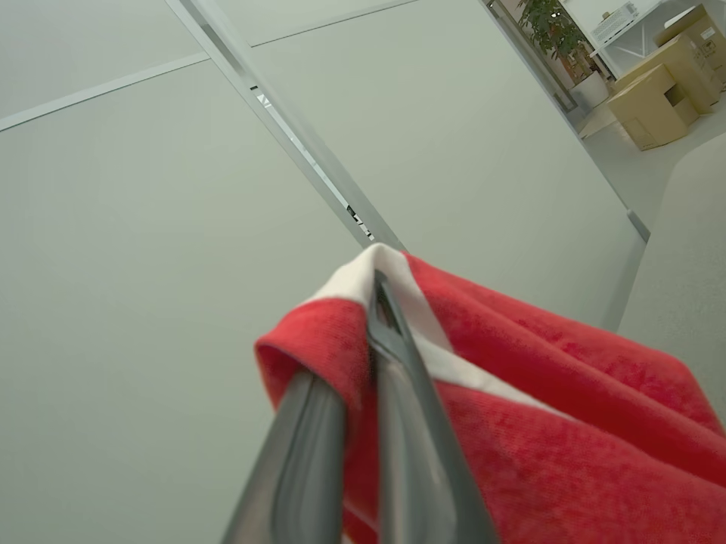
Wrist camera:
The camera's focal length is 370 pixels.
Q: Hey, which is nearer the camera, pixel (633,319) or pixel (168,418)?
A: pixel (168,418)
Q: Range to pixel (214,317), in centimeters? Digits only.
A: 55.2
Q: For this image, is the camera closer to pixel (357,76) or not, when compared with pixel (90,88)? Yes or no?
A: no
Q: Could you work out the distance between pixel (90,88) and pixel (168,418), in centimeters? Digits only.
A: 49.4
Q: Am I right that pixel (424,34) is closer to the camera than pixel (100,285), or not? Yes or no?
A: no
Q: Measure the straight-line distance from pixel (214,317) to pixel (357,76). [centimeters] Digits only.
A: 56.8
